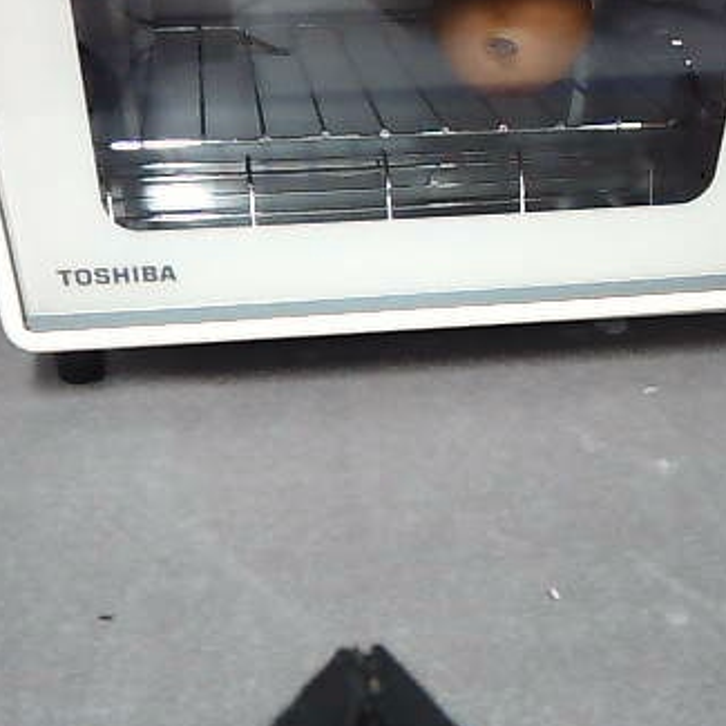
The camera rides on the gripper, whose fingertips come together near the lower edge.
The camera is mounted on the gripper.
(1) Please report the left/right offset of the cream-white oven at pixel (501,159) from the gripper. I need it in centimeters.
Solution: right 5 cm
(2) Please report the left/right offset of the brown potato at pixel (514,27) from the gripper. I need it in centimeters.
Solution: right 5 cm
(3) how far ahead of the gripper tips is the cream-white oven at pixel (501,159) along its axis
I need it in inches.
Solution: 11 in
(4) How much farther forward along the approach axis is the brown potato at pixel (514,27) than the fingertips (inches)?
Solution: 11 in
